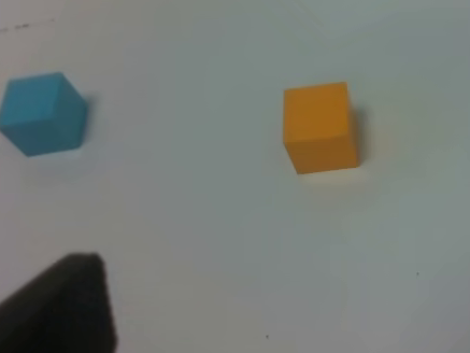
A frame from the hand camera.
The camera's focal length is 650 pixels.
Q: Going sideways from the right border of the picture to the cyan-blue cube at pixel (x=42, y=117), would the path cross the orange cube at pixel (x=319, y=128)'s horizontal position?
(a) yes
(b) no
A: (a) yes
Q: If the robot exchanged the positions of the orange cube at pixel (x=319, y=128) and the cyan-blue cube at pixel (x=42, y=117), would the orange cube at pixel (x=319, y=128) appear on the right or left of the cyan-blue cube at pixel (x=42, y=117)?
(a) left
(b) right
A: (a) left
